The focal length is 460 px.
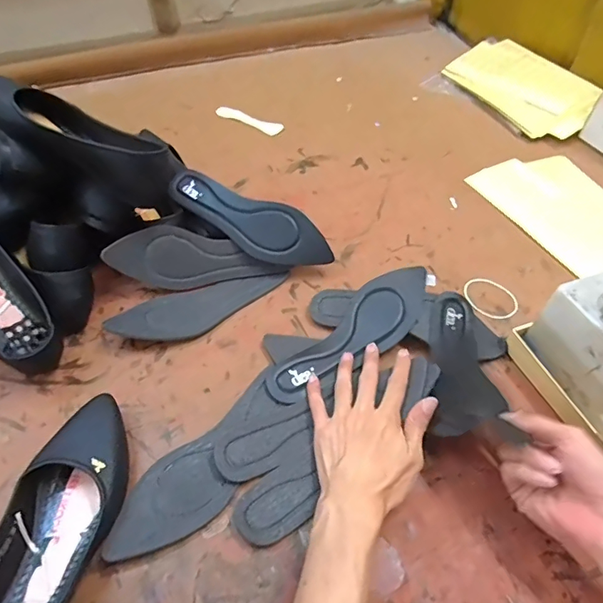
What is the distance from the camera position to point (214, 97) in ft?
3.169

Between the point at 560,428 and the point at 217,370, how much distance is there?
352 mm

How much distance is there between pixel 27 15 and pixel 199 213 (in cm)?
66.8

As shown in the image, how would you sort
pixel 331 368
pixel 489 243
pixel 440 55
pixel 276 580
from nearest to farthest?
1. pixel 276 580
2. pixel 331 368
3. pixel 489 243
4. pixel 440 55

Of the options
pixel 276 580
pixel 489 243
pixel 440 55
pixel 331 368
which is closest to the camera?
pixel 276 580

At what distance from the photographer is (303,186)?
2.563ft

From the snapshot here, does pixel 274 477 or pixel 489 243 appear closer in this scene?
pixel 274 477

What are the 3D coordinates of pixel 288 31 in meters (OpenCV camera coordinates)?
(-0.033, -0.673, 1.143)

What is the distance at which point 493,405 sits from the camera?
45.8 cm

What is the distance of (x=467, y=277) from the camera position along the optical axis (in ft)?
2.109

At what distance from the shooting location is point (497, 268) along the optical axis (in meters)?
0.662

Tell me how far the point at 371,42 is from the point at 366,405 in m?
1.047

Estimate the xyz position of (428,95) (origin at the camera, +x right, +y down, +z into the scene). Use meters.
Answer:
(0.276, -0.445, 0.995)

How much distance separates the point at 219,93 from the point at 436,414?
0.818 meters

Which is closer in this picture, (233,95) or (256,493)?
(256,493)

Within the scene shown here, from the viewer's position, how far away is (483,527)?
43.4cm

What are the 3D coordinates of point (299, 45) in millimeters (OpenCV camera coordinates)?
(-4, -634, 1140)

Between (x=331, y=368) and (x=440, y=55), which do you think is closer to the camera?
(x=331, y=368)

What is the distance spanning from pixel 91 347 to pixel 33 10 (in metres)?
0.774

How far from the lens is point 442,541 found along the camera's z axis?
0.429 m

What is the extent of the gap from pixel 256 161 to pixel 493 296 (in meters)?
0.463

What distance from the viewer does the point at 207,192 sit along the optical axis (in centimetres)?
63.0

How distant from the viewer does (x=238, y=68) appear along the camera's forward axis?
1.053m
